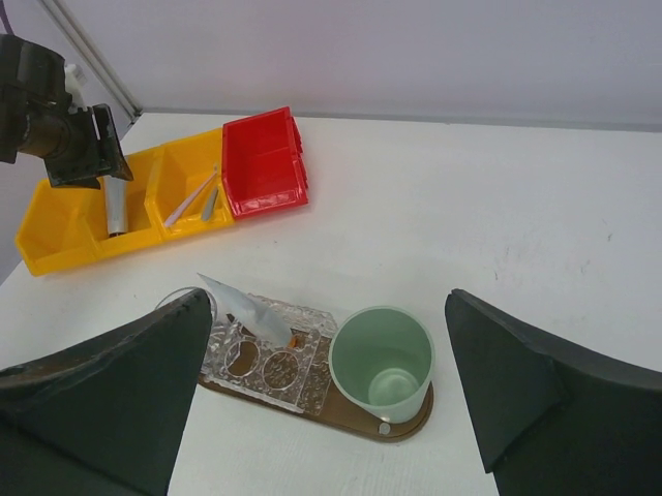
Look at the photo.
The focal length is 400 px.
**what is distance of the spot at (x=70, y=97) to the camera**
The spot at (x=70, y=97) is at a depth of 53.5 cm.

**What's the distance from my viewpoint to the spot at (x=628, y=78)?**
The spot at (x=628, y=78) lies at roughly 57.0 cm from the camera.

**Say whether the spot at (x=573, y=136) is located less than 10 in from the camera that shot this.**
Nope

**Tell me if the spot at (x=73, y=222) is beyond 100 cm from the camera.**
Nope

